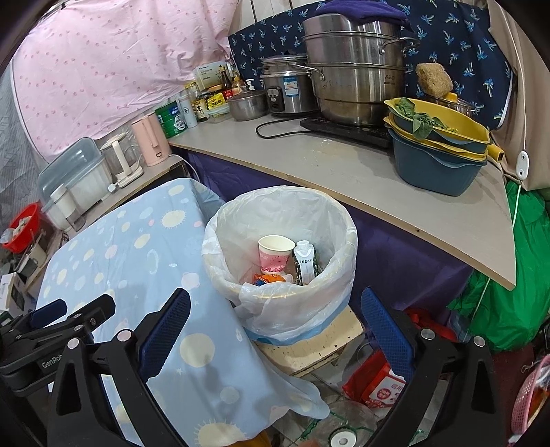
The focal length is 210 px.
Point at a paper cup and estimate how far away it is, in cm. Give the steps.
Location: (274, 254)
Edge pixels: (259, 254), (291, 253)
Apparent size = √((291 - 259)² + (254 - 253)²) = 32 px
Actual size ≈ 7.1 cm
Depth = focal length × actual size / apparent size = 210 × 7.1 / 32 = 46.6 cm
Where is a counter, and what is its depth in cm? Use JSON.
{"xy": [344, 169], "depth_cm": 42.0}
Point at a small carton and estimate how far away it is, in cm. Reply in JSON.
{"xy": [304, 263], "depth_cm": 45.1}
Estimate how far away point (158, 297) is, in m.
0.308
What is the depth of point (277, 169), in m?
0.461
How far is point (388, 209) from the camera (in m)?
0.316
